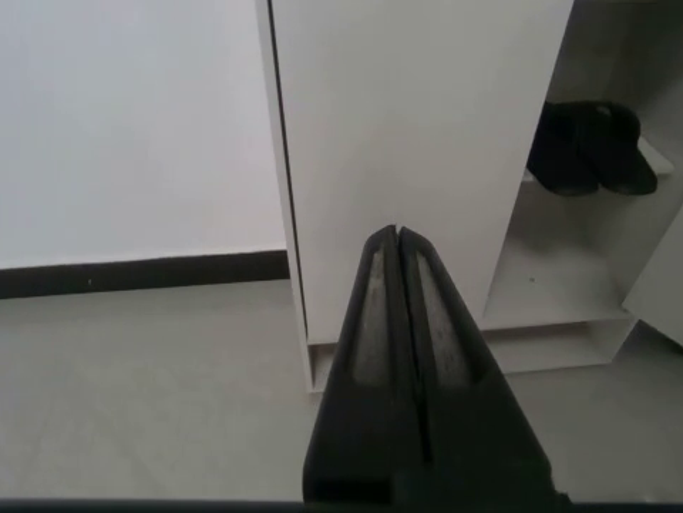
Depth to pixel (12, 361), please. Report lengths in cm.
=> ~76.9 centimeters
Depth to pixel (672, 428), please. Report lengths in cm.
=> ~66.7 centimeters
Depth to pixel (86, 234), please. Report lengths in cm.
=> ~78.7 centimeters
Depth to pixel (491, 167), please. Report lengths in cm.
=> ~45.1 centimeters
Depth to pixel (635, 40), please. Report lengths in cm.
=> ~61.4 centimeters
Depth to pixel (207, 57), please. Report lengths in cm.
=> ~61.7 centimeters
